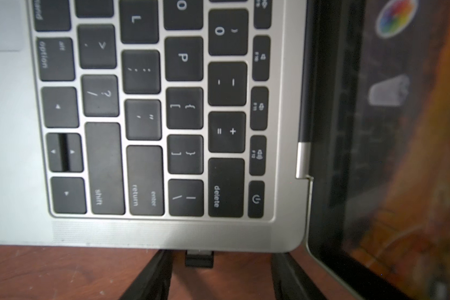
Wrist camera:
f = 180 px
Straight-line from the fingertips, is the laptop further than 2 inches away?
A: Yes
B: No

B

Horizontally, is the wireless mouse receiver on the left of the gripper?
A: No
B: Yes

B

